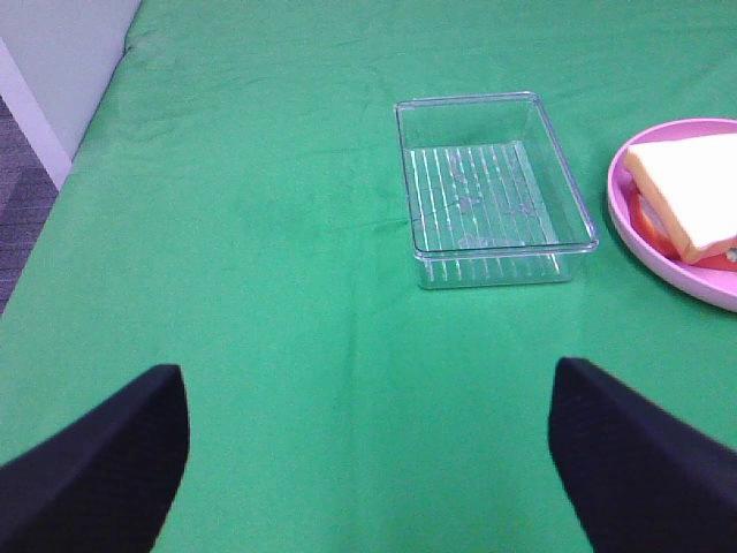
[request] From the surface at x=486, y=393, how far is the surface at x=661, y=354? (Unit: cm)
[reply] 12.9 cm
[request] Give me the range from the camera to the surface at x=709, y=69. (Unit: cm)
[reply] 62.7 cm
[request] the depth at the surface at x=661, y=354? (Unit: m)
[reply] 0.402 m
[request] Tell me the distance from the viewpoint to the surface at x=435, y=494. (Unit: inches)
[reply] 13.6 in
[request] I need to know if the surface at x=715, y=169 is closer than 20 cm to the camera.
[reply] no
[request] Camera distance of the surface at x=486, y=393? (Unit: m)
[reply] 0.386 m
